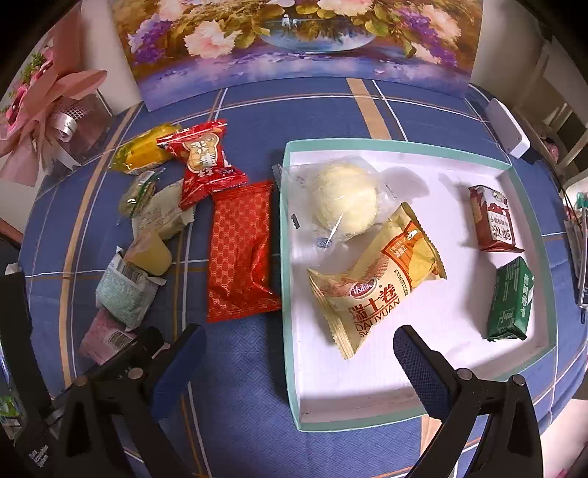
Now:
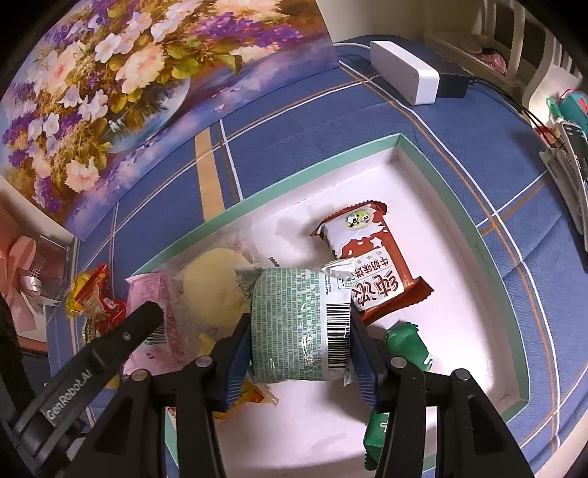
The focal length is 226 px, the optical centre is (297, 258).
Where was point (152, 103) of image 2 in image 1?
[334, 30]
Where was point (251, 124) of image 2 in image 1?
[405, 99]
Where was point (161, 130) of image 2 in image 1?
[323, 54]
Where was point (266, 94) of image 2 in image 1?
[412, 85]
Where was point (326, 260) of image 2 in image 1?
[469, 211]
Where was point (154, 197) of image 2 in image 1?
[297, 99]
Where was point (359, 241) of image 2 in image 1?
[497, 206]
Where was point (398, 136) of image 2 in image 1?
[510, 166]
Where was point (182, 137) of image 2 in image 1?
[335, 71]
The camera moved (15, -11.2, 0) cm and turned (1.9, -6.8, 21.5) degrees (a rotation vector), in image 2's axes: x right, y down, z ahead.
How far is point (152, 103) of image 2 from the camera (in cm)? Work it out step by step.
In image 1: (334, 30)
Lens distortion: too large to triangulate
Depth ≈ 20.3 cm
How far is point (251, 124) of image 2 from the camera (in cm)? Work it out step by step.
In image 1: (405, 99)
Lens distortion: too large to triangulate
Depth ≈ 23.9 cm
